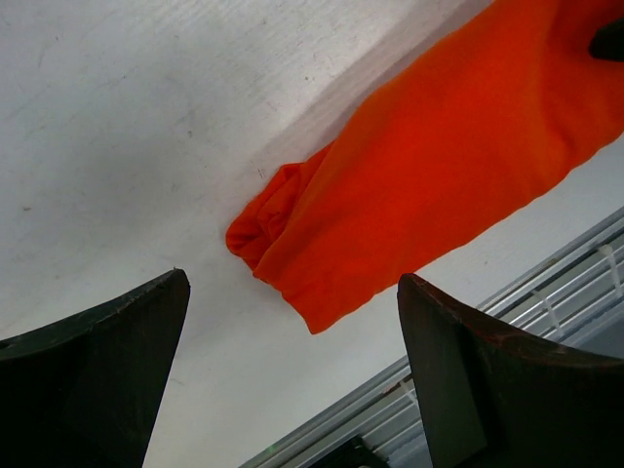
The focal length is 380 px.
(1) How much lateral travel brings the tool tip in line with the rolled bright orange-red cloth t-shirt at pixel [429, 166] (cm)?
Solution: right by 6.3
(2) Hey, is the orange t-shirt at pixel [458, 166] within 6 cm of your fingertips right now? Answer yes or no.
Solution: no
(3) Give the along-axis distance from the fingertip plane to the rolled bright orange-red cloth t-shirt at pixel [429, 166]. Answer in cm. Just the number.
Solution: 5.8
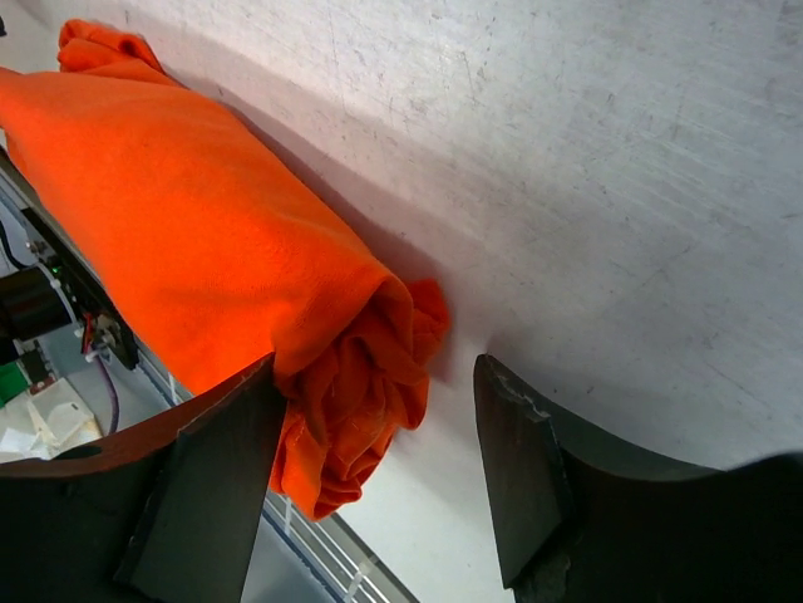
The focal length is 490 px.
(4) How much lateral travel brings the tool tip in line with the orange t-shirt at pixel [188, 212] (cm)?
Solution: left by 5.4
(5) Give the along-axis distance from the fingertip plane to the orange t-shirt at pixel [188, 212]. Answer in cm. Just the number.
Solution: 2.6
